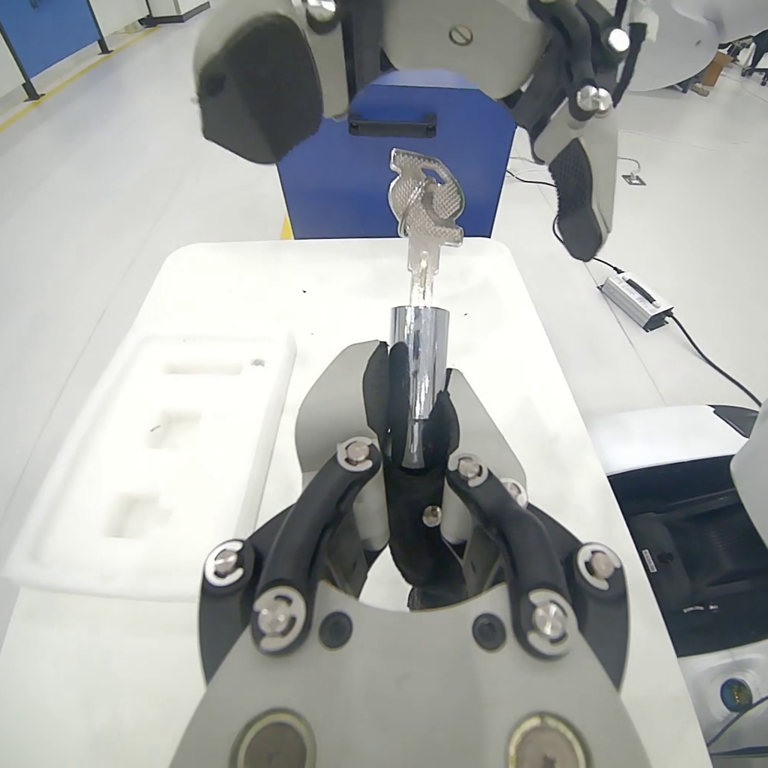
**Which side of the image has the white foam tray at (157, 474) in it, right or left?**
Left

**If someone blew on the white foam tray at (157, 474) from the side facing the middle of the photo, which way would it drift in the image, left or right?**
Left

